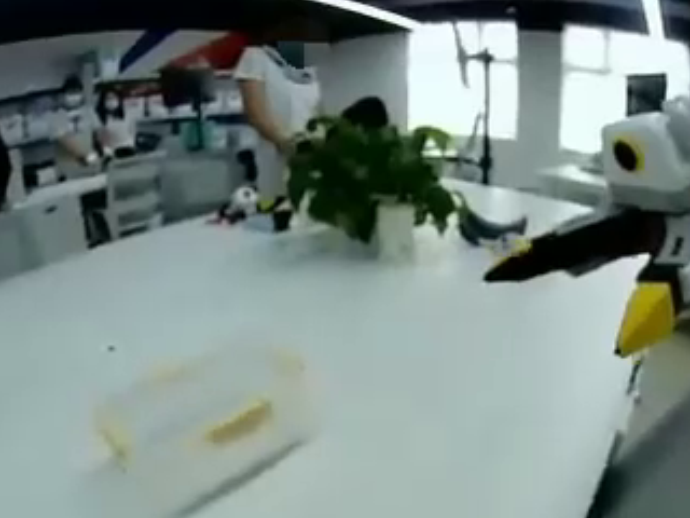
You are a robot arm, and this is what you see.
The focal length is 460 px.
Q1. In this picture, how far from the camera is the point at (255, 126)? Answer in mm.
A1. 1722 mm

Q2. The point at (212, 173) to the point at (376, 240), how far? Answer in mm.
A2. 2504 mm

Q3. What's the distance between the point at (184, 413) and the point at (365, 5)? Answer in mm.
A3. 6066 mm

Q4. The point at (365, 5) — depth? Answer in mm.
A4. 5346 mm

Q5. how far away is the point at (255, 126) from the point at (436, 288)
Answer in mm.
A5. 1204 mm

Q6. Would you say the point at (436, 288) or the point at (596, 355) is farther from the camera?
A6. the point at (436, 288)

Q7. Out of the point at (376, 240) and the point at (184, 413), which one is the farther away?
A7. the point at (376, 240)

